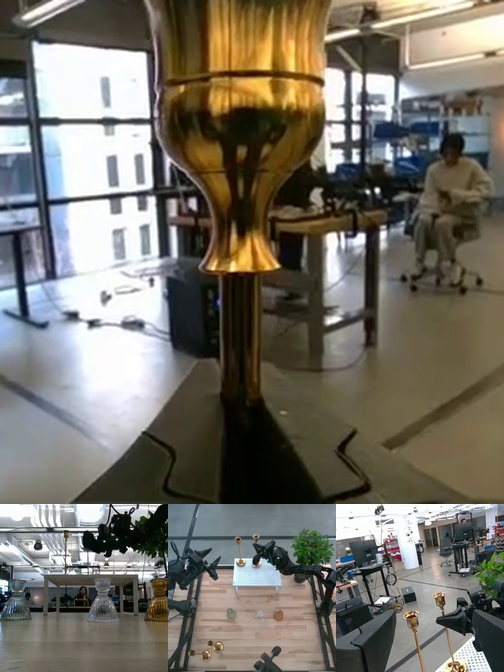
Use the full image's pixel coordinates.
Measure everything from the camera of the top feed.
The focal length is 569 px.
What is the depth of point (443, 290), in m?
4.579
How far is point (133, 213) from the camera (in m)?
5.873
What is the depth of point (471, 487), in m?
2.039
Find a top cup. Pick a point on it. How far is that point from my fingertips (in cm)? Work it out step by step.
Where the fingertips would meet: at (243, 389), depth ≈ 10.9 cm
Top cup: at (237, 142), depth ≈ 8.1 cm
Forward = object depth - fingertip depth = 8.1 - 10.9 = -2.8 cm
Right of the fingertips ≈ -0.4 cm
Down from the fingertips ≈ -4.0 cm
Straight-line distance = √(forward² + right² + down²) = √((-2.8)² + (-0.4)² + (-4.0)²) = 4.9 cm
